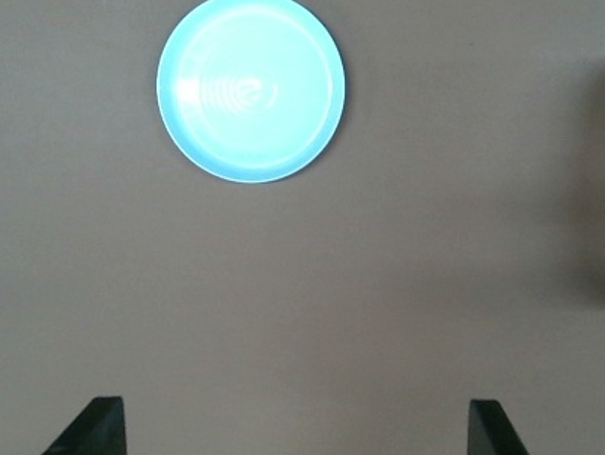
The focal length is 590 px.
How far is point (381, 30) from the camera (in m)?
0.582
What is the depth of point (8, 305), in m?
0.624
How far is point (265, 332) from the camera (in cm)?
62.2
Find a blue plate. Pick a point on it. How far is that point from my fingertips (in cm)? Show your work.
Where the fingertips would meet: pixel (296, 432), depth ≈ 16.4 cm
Blue plate: pixel (249, 70), depth ≈ 58.5 cm
Ahead = object depth − fingertip depth = 58.5 − 16.4 = 42.1 cm
Right of the fingertips ≈ -7.4 cm
Down from the fingertips ≈ -20.4 cm
Total distance = √(ahead² + right² + down²) = √(42.1² + (-7.4)² + (-20.4)²) = 47.4 cm
